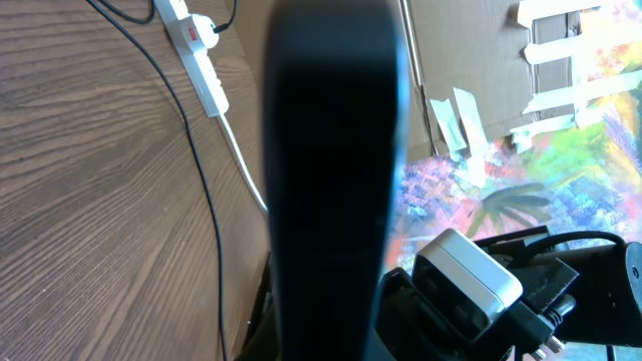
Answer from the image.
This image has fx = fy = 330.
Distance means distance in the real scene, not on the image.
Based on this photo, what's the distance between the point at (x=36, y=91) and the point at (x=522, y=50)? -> 40.6 inches.
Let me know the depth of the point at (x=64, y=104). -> 10.9 inches.
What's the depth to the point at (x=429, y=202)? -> 42.6 inches.
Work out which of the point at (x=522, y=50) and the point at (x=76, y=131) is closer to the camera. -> The point at (x=76, y=131).
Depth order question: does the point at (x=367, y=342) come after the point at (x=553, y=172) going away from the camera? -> No.
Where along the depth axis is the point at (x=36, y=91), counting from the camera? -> 10.0 inches.
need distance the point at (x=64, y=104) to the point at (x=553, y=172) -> 48.0 inches.
